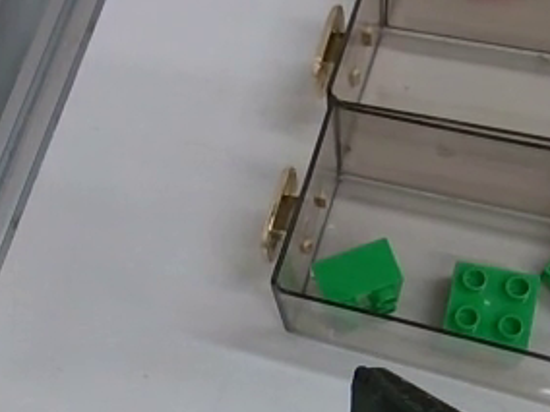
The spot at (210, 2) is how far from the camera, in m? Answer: 0.407 m
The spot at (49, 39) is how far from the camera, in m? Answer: 0.439 m
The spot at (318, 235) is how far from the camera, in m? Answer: 0.340 m
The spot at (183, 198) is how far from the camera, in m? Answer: 0.361 m
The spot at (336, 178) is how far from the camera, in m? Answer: 0.350 m
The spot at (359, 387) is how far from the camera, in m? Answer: 0.141 m
